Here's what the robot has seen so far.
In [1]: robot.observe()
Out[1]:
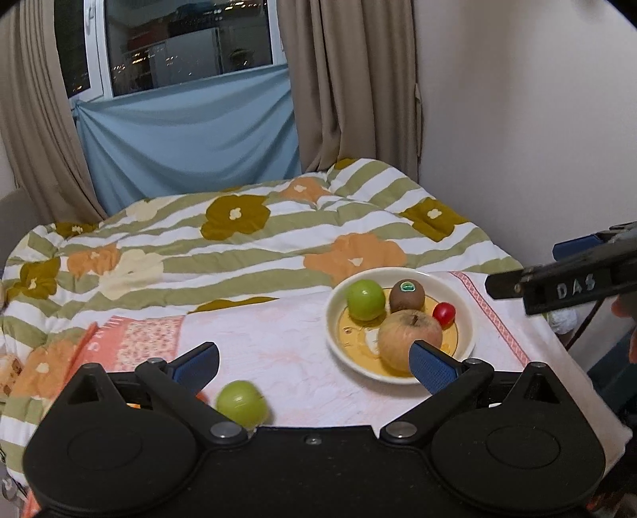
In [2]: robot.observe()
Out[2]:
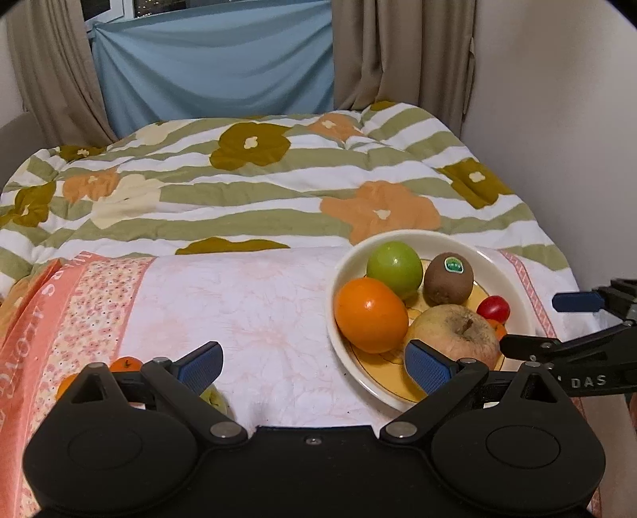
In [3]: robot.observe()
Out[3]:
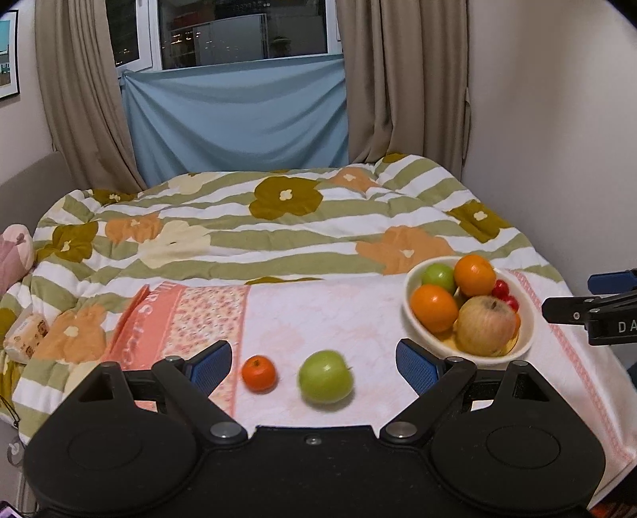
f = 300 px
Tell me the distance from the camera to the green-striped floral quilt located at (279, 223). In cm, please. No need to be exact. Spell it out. Ninety-two centimetres
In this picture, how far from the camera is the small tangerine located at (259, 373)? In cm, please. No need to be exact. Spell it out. Thirty centimetres
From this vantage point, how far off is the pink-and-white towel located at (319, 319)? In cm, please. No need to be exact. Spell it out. Thirty-nine centimetres
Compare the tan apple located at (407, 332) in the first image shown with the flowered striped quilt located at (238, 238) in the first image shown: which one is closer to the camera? The tan apple
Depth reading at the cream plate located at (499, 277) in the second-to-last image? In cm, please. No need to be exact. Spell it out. Twenty-seven centimetres
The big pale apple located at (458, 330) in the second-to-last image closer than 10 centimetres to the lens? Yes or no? No
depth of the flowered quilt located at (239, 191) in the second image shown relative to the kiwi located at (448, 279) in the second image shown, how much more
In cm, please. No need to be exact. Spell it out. Forty-six centimetres
